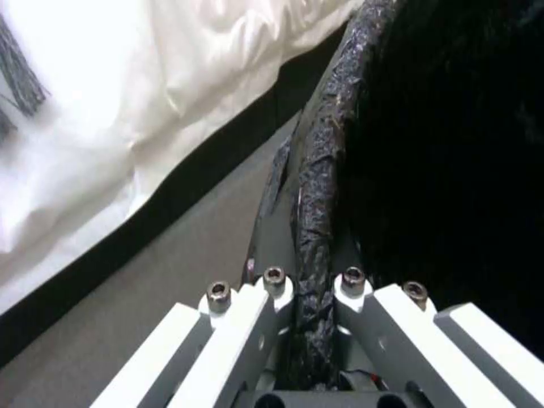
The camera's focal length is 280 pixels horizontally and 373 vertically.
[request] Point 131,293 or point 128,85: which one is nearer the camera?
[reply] point 128,85
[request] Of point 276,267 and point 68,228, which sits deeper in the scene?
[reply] point 68,228
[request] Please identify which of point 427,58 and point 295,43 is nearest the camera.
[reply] point 427,58
